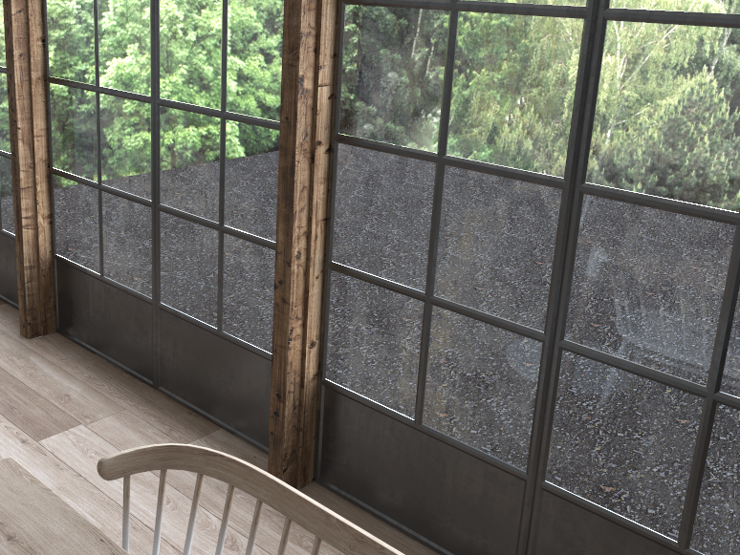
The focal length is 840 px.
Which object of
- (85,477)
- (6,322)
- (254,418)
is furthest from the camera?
(6,322)

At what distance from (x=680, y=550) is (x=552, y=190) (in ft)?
3.15

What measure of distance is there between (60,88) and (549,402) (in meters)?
2.56

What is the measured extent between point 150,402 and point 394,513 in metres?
1.23

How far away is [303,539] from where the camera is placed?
2.82 meters

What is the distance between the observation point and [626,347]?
224 centimetres

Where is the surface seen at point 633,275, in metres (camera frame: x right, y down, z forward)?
(0.65, -0.01, 2.18)

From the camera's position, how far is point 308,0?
248 cm

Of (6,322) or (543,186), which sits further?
(6,322)

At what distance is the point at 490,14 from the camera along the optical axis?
225cm

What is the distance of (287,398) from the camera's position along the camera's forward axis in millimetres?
2908

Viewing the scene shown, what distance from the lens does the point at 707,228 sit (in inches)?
80.4

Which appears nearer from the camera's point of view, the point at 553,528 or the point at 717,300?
the point at 717,300

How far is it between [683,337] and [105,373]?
2566 mm

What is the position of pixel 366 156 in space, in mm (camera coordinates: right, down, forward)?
(-11, -379, 2629)

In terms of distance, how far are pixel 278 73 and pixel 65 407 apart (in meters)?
1.71

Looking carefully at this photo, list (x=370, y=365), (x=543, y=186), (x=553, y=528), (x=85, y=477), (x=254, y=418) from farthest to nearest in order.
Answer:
1. (x=254, y=418)
2. (x=85, y=477)
3. (x=370, y=365)
4. (x=553, y=528)
5. (x=543, y=186)

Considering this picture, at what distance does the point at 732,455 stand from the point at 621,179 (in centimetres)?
70

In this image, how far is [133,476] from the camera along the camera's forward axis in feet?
10.0

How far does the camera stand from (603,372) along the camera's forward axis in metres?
2.30

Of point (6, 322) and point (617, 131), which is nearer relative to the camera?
point (617, 131)

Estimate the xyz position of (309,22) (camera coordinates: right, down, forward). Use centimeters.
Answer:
(-18, -77, 251)

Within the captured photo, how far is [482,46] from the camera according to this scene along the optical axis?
2.29 metres
